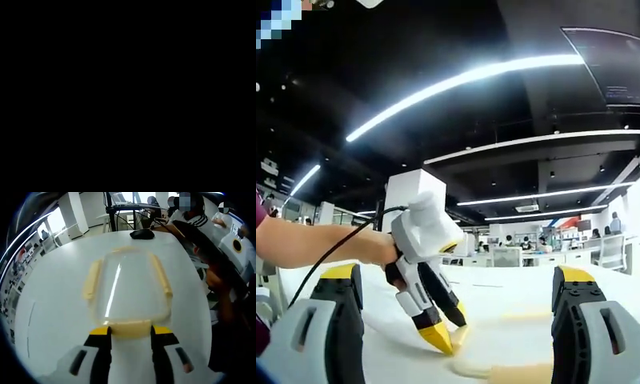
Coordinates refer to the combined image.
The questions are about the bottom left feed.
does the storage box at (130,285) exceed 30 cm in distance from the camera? No.
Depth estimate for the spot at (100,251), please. 25.6 cm.
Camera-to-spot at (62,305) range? 15.5 cm.
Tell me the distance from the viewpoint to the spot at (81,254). 27.1 cm.
